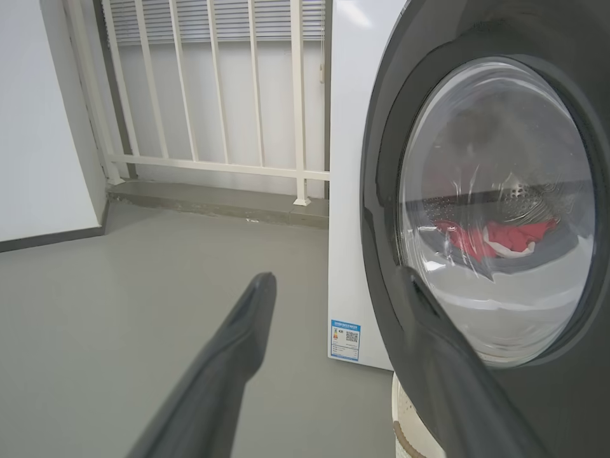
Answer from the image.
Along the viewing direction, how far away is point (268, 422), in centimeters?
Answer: It's about 58.1 centimeters away.
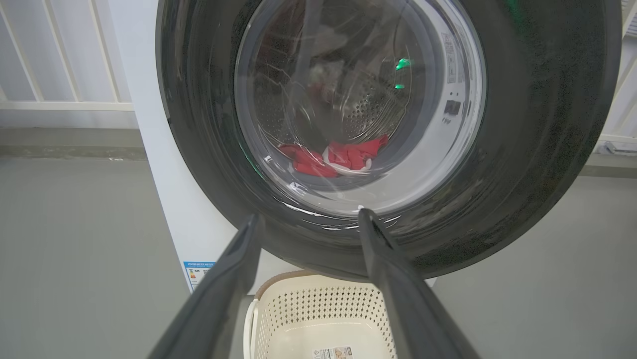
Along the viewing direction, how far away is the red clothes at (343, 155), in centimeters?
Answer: It's about 44.2 centimeters away.
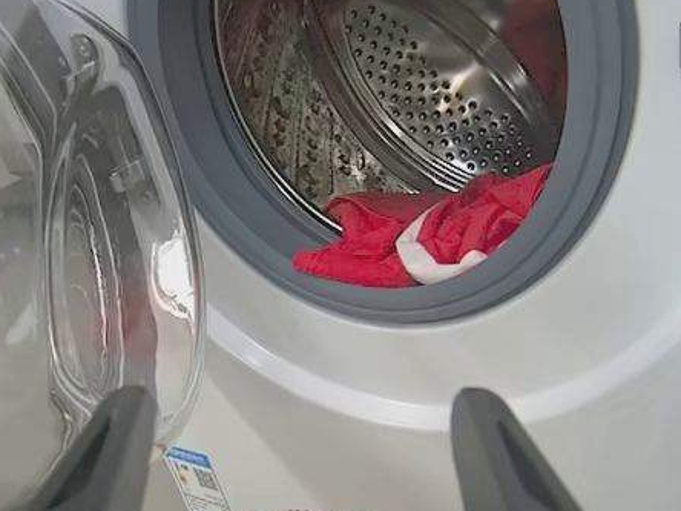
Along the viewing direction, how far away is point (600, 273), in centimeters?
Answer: It's about 40.2 centimeters away.
